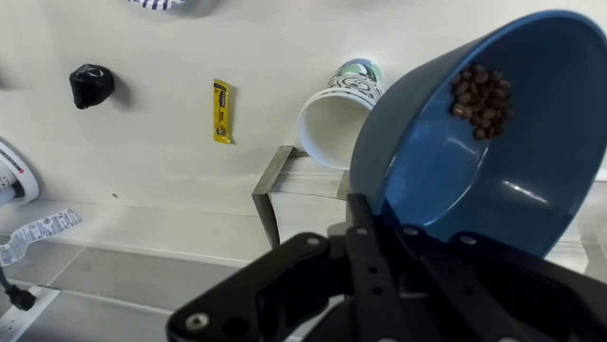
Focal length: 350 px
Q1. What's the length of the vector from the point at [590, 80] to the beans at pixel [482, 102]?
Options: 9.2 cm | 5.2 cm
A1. 5.2 cm

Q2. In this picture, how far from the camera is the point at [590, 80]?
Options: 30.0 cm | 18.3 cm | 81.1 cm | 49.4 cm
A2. 18.3 cm

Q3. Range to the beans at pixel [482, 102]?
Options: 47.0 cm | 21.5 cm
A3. 21.5 cm

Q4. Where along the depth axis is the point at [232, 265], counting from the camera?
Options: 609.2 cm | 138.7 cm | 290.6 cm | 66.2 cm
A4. 66.2 cm

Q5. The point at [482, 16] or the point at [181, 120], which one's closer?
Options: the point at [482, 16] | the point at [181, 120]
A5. the point at [482, 16]

